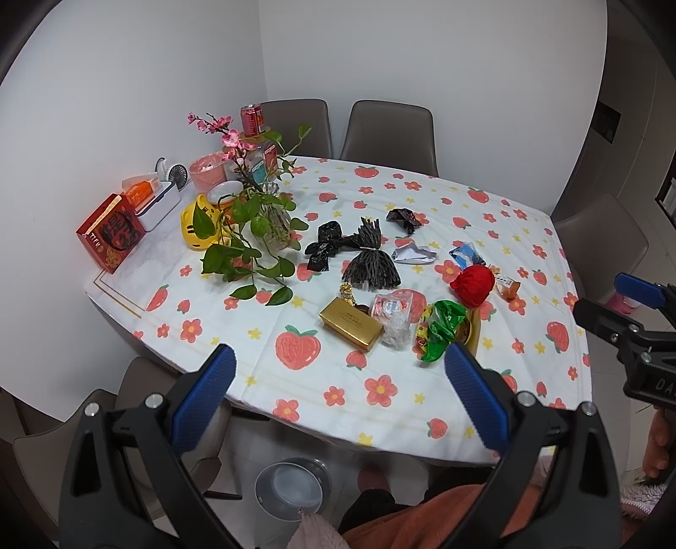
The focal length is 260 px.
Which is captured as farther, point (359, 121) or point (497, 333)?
point (359, 121)

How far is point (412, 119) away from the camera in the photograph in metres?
1.015

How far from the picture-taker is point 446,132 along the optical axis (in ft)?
3.485

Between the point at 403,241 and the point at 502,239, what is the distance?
0.293m

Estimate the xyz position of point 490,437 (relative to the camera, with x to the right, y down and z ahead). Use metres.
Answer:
(0.052, 0.057, 0.065)

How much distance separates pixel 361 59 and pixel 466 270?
3.587 feet

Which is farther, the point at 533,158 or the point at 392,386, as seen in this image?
the point at 533,158

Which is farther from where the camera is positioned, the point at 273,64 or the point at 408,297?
the point at 273,64

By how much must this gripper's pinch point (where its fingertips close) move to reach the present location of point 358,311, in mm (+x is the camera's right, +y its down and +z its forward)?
(32, 28, 299)

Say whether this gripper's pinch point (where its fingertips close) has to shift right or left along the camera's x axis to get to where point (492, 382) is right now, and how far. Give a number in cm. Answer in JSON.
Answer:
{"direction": "right", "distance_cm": 5.6}

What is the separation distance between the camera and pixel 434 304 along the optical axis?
40.7 centimetres

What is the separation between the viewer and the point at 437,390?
0.374 metres

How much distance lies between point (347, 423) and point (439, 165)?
127.5 centimetres

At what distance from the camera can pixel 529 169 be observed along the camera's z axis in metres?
1.019

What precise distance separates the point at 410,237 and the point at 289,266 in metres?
0.299

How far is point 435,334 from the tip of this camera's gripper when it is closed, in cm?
30.5

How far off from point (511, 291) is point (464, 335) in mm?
181

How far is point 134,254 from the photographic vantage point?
59.1cm

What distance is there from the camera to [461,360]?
3.76 inches

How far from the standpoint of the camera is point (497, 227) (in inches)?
24.79

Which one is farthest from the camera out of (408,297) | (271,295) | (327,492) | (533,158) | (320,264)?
(533,158)

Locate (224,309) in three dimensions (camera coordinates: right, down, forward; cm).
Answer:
(-23.2, 7.1, 48.1)

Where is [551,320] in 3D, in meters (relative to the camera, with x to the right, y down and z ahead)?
(0.485, 0.107, 0.438)

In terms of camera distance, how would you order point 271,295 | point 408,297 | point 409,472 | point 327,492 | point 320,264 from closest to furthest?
point 408,297, point 271,295, point 320,264, point 327,492, point 409,472

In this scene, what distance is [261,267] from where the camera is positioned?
20.92 inches

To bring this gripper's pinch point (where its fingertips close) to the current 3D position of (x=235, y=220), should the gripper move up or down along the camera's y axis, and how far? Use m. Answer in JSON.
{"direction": "up", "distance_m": 0.124}

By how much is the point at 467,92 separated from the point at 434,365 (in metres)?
1.171
